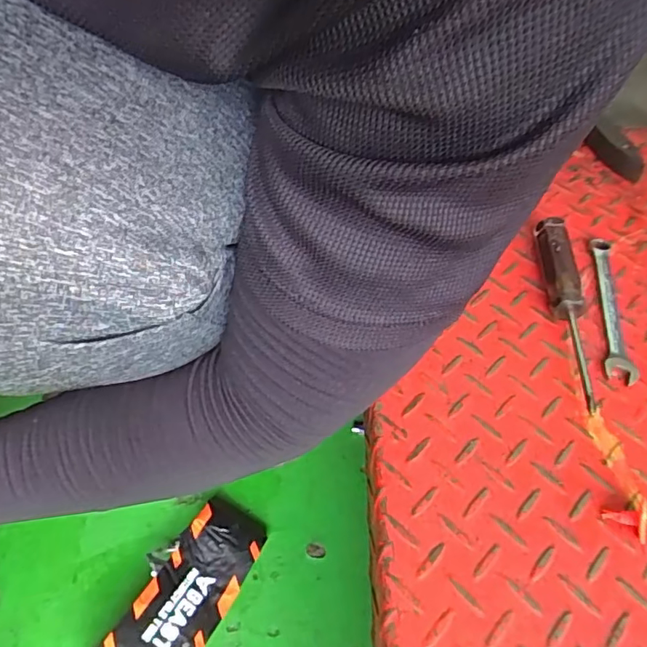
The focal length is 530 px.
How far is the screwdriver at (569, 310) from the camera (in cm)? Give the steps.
Edges: (546, 218), (595, 413)
Real span across the view ≈ 15.9 cm
Span in pixels = √((595 - 546)² + (413 - 218)²) = 201 px
Distance = focal length · real span / span in pixels = 530 · 15.9 / 201 = 41.9 cm
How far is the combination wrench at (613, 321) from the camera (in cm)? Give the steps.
Edges: (595, 238), (627, 384)
Real span across the view ≈ 12.5 cm
Span in pixels = √((627 - 595)² + (384 - 238)²) = 149 px
Distance = focal length · real span / span in pixels = 530 · 12.5 / 149 = 44.5 cm
